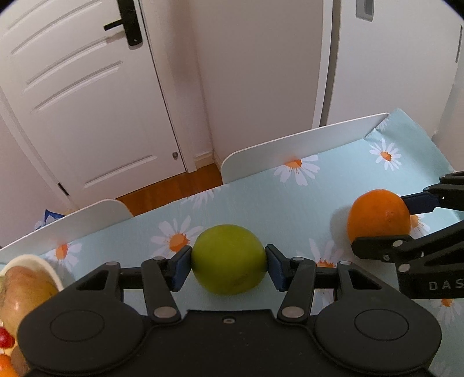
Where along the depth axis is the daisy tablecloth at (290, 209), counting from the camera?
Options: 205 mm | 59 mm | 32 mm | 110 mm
205 mm
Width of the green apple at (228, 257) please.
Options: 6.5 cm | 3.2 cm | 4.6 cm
4.6 cm
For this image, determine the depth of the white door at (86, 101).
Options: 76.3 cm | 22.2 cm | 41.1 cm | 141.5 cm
76.3 cm
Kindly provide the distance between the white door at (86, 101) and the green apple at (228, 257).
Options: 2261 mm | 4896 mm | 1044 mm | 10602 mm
1044 mm
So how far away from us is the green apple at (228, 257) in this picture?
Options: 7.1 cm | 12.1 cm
12.1 cm
